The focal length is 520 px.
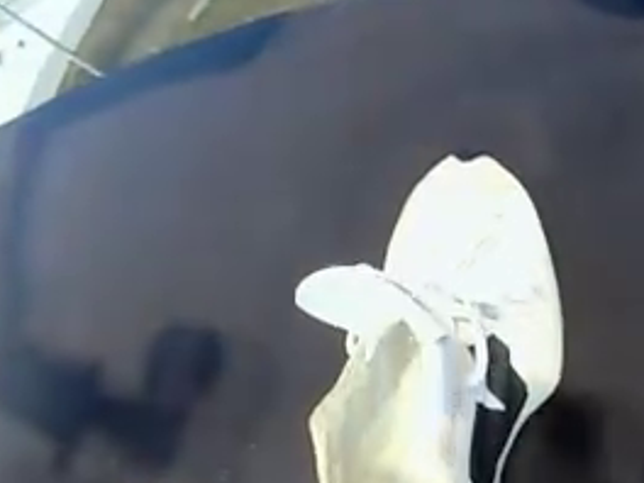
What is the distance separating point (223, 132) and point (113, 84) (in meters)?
0.27

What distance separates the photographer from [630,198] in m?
0.29

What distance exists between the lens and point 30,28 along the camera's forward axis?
1711 millimetres

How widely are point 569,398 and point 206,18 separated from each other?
2.15m

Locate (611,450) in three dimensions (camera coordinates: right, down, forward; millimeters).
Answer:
(167, 115, 245)

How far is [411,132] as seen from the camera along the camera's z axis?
388 millimetres

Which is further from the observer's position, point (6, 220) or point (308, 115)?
point (6, 220)

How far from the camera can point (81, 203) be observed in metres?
0.57

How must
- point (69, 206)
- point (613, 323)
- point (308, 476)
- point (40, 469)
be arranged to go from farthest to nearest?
point (69, 206) > point (40, 469) > point (308, 476) > point (613, 323)

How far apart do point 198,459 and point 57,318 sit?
266 millimetres

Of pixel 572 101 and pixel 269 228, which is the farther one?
pixel 269 228

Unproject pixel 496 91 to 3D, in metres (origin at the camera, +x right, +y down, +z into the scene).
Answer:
(0.131, -0.117, 0.367)

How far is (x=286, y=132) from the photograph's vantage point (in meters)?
0.45

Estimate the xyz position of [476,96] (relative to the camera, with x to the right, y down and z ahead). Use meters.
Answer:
(0.117, -0.113, 0.373)

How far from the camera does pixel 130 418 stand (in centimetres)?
41.9

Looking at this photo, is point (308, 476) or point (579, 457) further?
point (308, 476)

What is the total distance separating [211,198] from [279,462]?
24.1cm

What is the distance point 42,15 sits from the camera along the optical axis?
276.9 centimetres

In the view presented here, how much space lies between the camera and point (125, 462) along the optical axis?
40.4cm

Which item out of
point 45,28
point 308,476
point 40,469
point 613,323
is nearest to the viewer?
point 613,323

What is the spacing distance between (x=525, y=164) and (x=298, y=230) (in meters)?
0.18

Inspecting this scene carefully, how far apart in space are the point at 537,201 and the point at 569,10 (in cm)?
18.3

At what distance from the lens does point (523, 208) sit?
0.27 m
